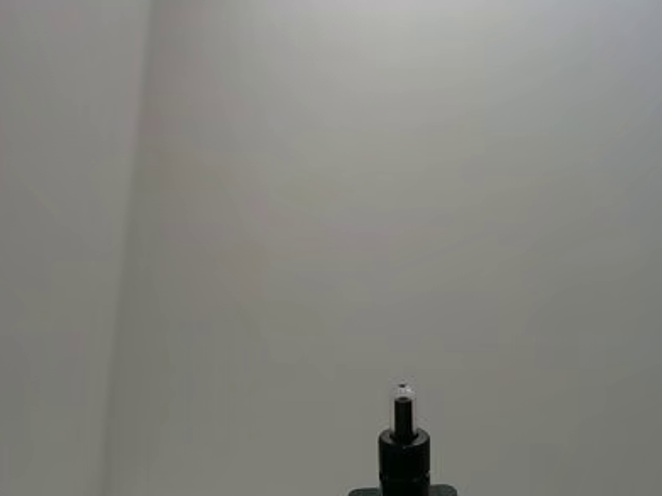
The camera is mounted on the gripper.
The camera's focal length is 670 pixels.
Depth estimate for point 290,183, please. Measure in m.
0.695 m
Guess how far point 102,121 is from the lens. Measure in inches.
32.8 in
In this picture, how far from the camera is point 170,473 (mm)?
813 mm
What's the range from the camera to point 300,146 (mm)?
688 mm
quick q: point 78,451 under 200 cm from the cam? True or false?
true
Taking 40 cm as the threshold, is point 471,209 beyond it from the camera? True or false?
true
